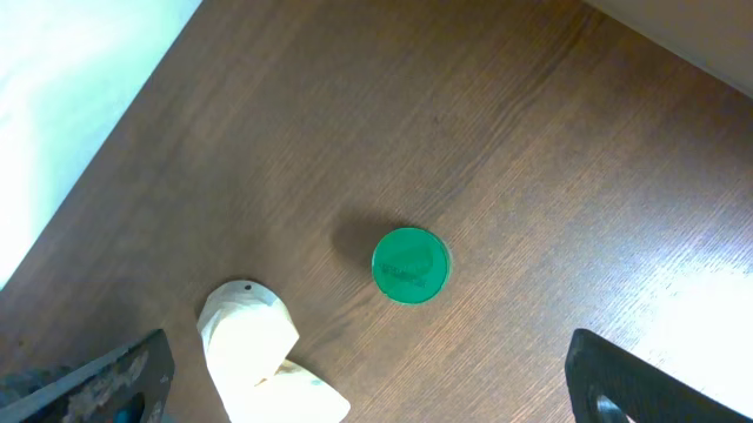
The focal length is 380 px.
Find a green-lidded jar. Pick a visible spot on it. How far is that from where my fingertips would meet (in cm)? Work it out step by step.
Where the fingertips would meet: at (372, 350), depth ≈ 9.5 cm
Green-lidded jar: at (412, 260), depth ≈ 32.7 cm
Ahead = object depth - fingertip depth = 32.7 - 9.5 = 23.2 cm
Right of the fingertips ≈ 3.4 cm
Down from the fingertips ≈ 0.8 cm
Straight-line distance = √(ahead² + right² + down²) = √(23.2² + 3.4² + 0.8²) = 23.5 cm
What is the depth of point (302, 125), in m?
0.458
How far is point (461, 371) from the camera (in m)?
0.389
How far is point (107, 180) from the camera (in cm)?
52.4
